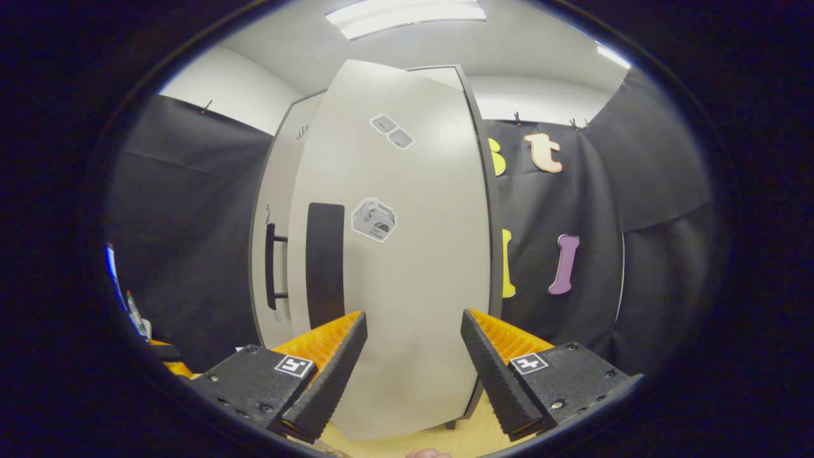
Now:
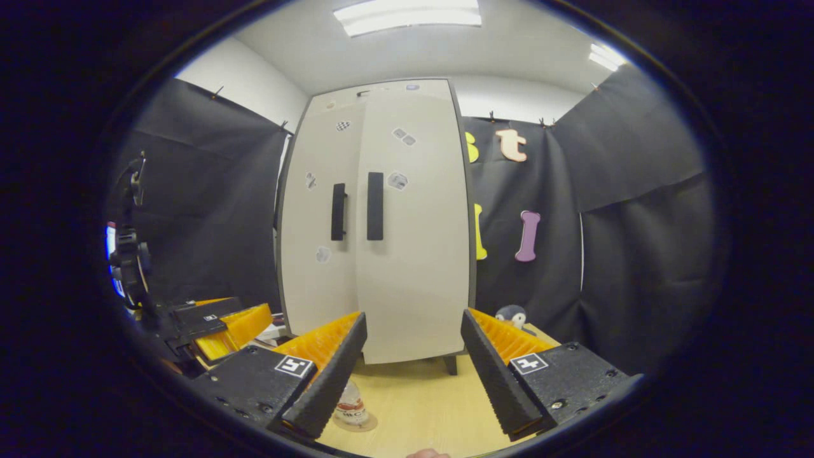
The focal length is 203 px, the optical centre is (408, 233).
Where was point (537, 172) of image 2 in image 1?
[575, 184]
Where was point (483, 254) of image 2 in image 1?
[511, 292]
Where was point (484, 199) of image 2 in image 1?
[515, 222]
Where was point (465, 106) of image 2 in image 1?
[485, 106]
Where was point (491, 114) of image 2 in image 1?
[516, 116]
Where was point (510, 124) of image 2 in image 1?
[540, 127]
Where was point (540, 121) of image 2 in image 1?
[572, 122]
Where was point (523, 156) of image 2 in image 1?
[557, 166]
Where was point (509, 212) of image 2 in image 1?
[543, 237]
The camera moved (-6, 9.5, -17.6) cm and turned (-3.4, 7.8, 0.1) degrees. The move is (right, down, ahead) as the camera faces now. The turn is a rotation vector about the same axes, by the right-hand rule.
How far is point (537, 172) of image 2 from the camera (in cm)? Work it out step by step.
In image 1: (575, 184)
Lens distortion: too large to triangulate
Estimated depth: about 94.0 cm
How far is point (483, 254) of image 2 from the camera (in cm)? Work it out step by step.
In image 1: (511, 292)
Lens distortion: too large to triangulate
Estimated depth: about 97.6 cm
